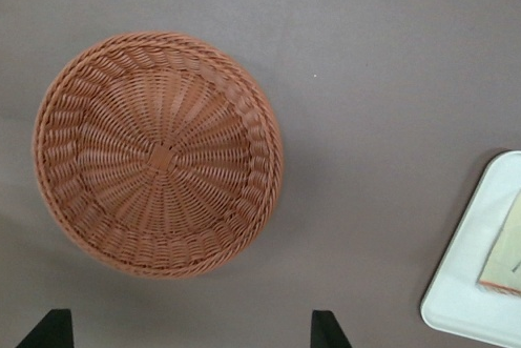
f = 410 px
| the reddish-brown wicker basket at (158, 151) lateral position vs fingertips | 7.0 centimeters to the left |
